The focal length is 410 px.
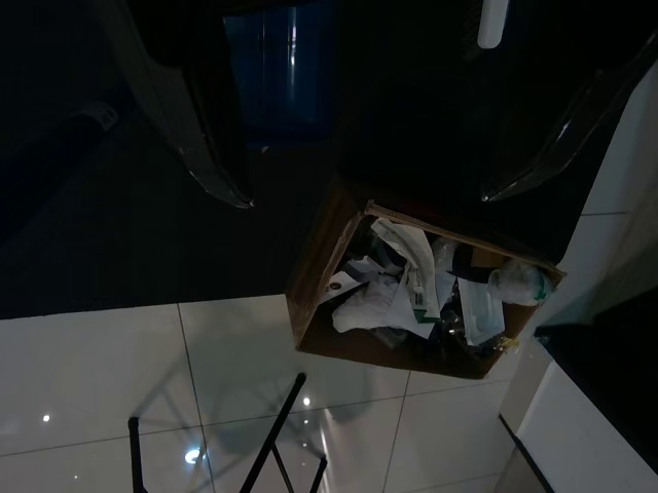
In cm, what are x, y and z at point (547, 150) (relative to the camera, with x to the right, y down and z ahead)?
(4.4, -2.2, 8.2)

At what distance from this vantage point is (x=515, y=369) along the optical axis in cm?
111.4

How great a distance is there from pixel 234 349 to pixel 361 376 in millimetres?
319

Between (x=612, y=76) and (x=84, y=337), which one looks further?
(x=84, y=337)

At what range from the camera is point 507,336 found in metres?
0.786

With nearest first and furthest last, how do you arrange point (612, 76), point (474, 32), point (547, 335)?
point (612, 76) → point (474, 32) → point (547, 335)

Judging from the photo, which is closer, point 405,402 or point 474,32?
point 474,32

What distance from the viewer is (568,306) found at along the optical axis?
3.366 feet

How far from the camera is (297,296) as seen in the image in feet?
2.360

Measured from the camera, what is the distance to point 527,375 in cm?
108.0

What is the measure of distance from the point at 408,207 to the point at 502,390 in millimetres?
759

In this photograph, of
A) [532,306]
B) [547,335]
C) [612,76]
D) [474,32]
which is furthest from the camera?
[547,335]

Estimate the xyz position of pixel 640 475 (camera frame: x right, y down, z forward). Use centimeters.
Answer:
(62.4, 43.9, 82.5)

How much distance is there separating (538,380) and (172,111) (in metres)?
1.176

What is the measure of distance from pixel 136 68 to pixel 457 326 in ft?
2.503

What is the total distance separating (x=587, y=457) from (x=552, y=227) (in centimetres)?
53.9

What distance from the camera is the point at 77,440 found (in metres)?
0.924

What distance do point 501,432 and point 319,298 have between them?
0.980 metres

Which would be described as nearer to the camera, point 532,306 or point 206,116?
point 206,116

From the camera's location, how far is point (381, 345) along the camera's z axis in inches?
30.42

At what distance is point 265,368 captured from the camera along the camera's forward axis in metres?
0.921

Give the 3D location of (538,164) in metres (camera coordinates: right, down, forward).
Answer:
(0.044, -0.020, 0.086)

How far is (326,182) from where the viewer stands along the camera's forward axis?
70.2cm
